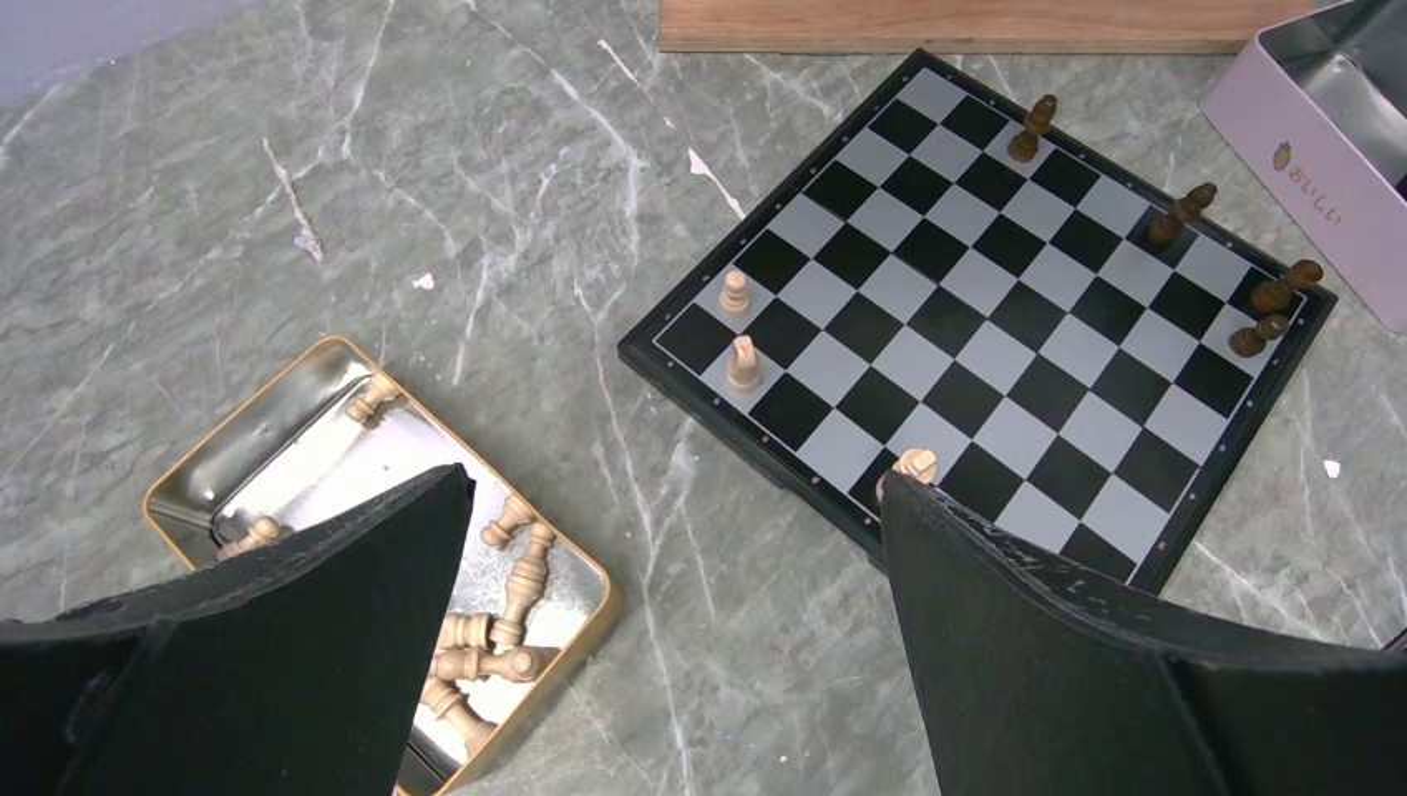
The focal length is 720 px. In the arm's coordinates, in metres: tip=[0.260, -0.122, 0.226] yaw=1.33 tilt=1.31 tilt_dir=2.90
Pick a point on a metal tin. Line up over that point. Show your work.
Metal tin: at (291, 463)
Where the gripper would land: (689, 620)
Gap right in the image ≈ -0.206 m
Gap up in the image ≈ 0.075 m
Image right, in the arm's axes = (cos(yaw), sin(yaw)) = (cos(1.33), sin(1.33)) = (0.238, 0.971)
Image up, in the arm's axes = (-sin(yaw), cos(yaw)) = (-0.971, 0.238)
Move = gap right × image right + gap up × image up = -0.206 × (0.238, 0.971) + 0.075 × (-0.971, 0.238) = (-0.122, -0.182) m
New position = tip + move = (0.260, -0.122) + (-0.122, -0.182) = (0.138, -0.304) m
Length of the move = √((-0.122)² + (-0.182)²) = 0.219 m
Already lined up (within 0.02 m)? 0.219 ≥ 0.02, so no
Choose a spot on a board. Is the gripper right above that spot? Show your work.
Board: at (974, 322)
Where the gripper would land: (689, 620)
Gap right in the image ≈ 0.152 m
Gap up in the image ≈ 0.153 m
Image right, in the arm's axes = (cos(yaw), sin(yaw)) = (cos(1.33), sin(1.33)) = (0.238, 0.971)
Image up, in the arm's axes = (-sin(yaw), cos(yaw)) = (-0.971, 0.238)
Move = gap right × image right + gap up × image up = 0.152 × (0.238, 0.971) + 0.153 × (-0.971, 0.238) = (-0.112, 0.184) m
New position = tip + move = (0.260, -0.122) + (-0.112, 0.184) = (0.148, 0.062) m
Length of the move = √((-0.112)² + 0.184²) = 0.215 m
Lined up (within 0.02 m)? 0.215 ≥ 0.02, so no
